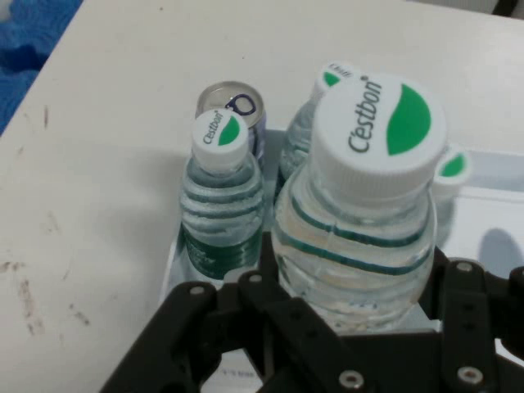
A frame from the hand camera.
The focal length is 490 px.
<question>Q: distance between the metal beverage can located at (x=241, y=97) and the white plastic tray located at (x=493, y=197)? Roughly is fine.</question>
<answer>211 mm</answer>
